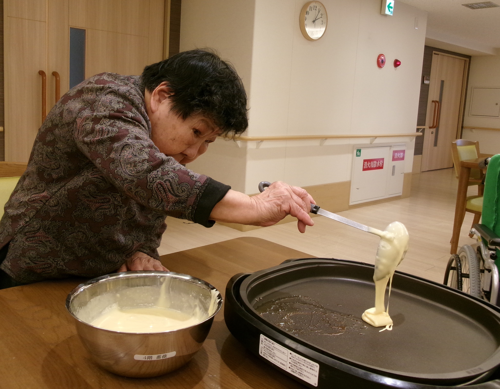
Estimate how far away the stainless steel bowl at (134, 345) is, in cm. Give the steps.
Edge pixels: (65, 305), (221, 305)
Physical span ≈ 26.4 cm
Span in pixels = 221 − 65 = 156 px
Focal length ≈ 450 px
Depth = focal length × physical span / span in pixels = 450 × 26.4 / 156 = 76.2 cm
